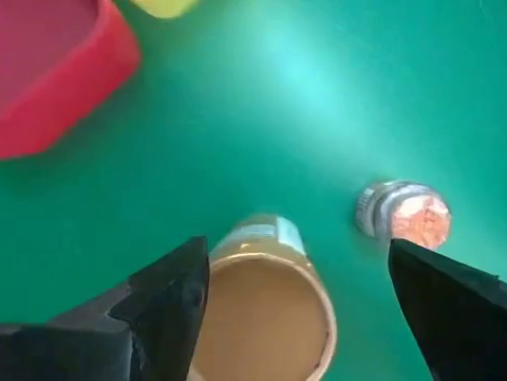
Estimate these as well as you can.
Vertical direction of the tiny round jar at (x=405, y=212) from the tan cylinder at (x=264, y=307) in the frame: up
In the image, the sideways direction toward the tan cylinder at (x=264, y=307) for the gripper is left.
The tiny round jar at (x=405, y=212) sits, compared with the tan cylinder at (x=264, y=307), to the right in the photo.
the depth move for the tan cylinder at (x=264, y=307) to reach the tiny round jar at (x=405, y=212), relative to the camera, is farther
